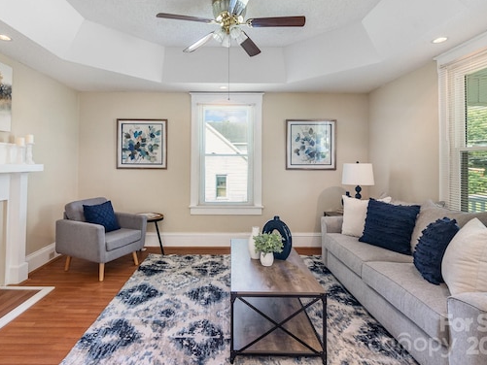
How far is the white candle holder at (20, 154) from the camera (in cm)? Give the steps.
Endpoints: (20, 145), (19, 163)
True span ~ 19.8 cm
Span in the image = sqrt((20 - 19)**2 + (163 - 145)**2) = 18 px
Focal length ~ 270 px
Distance from the camera = focal length * true span / span in the image = 270 * 19.8 / 18 = 297.0 cm
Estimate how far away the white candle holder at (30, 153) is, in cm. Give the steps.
Endpoints: (29, 140), (29, 164)
True span ~ 26.8 cm
Span in the image = 164 - 140 = 24 px
Distance from the camera = focal length * true span / span in the image = 270 * 26.8 / 24 = 301.5 cm
